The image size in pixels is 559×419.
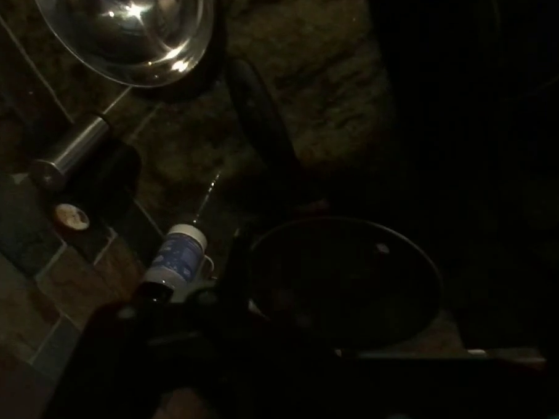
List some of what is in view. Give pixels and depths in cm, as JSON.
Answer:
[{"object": "steel cylinder", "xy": [72, 152], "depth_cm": 38.6}, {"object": "shiny metal bowl", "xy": [133, 32], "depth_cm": 32.0}, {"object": "pan", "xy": [349, 285], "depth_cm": 50.4}, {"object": "blue-labelled bottle", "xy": [177, 256], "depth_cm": 45.8}]

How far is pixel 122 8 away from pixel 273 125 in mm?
142

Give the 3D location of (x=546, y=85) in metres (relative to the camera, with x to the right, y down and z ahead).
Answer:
(0.186, -0.086, 0.312)

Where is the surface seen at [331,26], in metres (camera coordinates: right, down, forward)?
(0.038, -0.135, 0.331)

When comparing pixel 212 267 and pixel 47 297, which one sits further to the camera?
pixel 212 267

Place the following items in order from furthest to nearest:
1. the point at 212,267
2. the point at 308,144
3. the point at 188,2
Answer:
the point at 212,267, the point at 308,144, the point at 188,2

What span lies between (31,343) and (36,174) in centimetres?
13.1

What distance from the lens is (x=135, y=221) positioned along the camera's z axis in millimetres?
479

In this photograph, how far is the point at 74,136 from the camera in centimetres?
39.6

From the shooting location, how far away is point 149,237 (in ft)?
1.618

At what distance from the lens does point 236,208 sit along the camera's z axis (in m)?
0.472

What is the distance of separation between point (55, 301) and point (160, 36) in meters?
0.226

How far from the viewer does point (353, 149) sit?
0.397 meters

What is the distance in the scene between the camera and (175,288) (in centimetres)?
43.9

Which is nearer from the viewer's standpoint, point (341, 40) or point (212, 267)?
point (341, 40)

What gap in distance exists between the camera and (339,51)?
0.342 m

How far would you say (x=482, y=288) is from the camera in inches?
18.63

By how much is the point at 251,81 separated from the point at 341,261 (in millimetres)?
221
